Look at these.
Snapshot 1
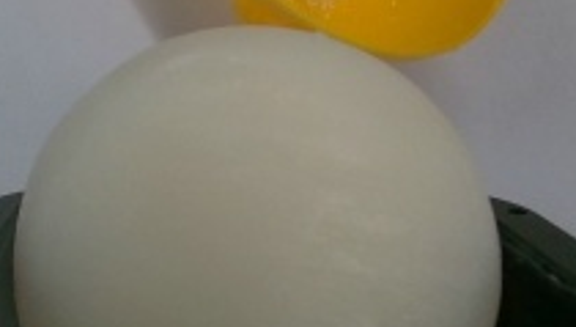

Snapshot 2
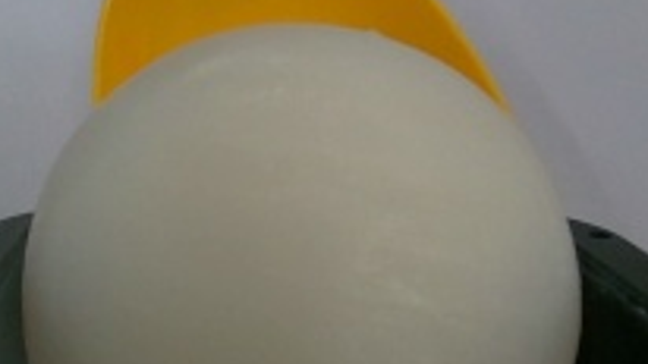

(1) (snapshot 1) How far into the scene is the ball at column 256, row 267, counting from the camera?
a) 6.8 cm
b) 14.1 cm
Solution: a)
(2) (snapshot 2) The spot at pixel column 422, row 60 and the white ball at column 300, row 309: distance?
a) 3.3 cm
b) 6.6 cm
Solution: a)
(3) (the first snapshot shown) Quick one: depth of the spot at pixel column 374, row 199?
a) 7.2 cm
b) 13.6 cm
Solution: a)
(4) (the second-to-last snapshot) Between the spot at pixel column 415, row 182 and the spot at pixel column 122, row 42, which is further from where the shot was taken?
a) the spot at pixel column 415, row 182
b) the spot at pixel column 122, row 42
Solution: b)
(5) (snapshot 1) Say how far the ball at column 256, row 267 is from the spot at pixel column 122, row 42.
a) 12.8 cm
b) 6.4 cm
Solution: a)
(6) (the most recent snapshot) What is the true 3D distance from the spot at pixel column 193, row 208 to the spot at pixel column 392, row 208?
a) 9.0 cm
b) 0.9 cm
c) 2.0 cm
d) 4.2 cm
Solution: c)
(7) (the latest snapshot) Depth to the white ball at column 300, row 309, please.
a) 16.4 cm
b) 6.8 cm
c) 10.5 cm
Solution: b)
